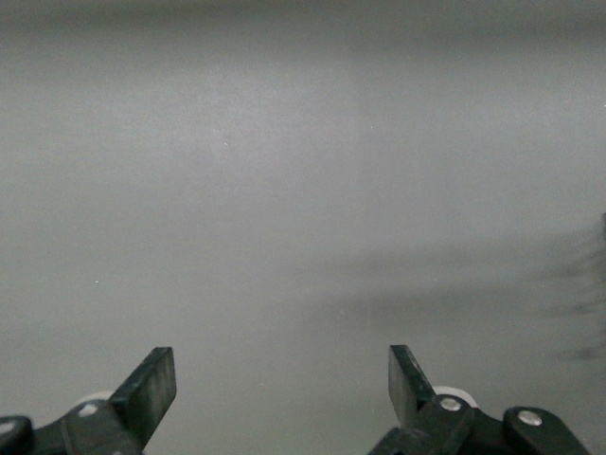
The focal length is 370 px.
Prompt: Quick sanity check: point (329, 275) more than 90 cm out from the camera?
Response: no

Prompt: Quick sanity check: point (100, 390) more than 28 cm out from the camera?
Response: yes

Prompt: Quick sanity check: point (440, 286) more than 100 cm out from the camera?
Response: no

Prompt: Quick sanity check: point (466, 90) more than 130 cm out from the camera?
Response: no

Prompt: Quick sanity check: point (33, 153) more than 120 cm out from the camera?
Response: no

